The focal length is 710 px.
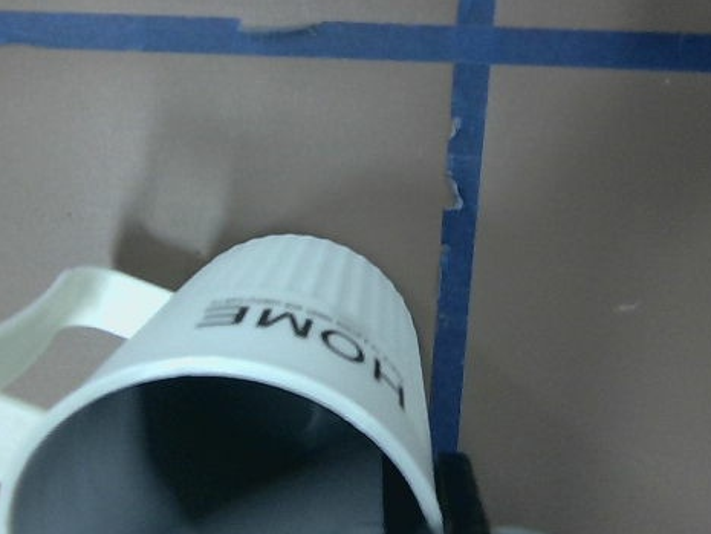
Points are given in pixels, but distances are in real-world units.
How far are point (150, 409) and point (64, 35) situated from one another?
0.353ft

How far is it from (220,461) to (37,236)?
0.091m

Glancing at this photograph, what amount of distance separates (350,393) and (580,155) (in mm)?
110

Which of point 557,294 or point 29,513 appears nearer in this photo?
point 29,513

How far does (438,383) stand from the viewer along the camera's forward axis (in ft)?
0.743

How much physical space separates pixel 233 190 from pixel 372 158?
0.141 feet

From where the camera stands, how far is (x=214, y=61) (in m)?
0.199

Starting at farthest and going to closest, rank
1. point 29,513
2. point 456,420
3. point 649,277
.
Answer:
point 456,420 → point 649,277 → point 29,513

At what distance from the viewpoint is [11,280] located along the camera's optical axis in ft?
0.752

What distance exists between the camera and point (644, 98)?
0.190 metres

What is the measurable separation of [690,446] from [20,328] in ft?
0.674

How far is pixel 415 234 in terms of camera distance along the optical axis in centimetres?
21.0

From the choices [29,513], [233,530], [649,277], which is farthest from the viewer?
[649,277]

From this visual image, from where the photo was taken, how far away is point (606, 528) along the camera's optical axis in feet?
0.783

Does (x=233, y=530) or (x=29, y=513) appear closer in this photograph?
(x=29, y=513)

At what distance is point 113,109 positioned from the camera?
20.7 centimetres

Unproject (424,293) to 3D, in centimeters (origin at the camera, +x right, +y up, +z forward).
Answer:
(2.1, -0.8, 21.6)

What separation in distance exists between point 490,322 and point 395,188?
5.1 centimetres

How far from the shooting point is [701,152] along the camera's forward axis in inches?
7.62

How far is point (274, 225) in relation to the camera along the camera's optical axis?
0.214m

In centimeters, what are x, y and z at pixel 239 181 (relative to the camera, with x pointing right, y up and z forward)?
(-3.4, 2.5, 21.0)

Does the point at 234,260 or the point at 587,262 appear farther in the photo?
the point at 587,262

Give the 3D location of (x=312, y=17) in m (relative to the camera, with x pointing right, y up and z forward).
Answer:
(-0.012, 0.068, 0.192)
